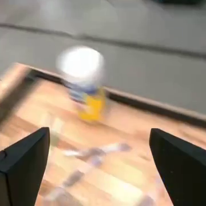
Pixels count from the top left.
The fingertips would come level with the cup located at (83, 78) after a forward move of 13.2 inches.
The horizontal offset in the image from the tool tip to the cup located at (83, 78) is 0.4 inches left.
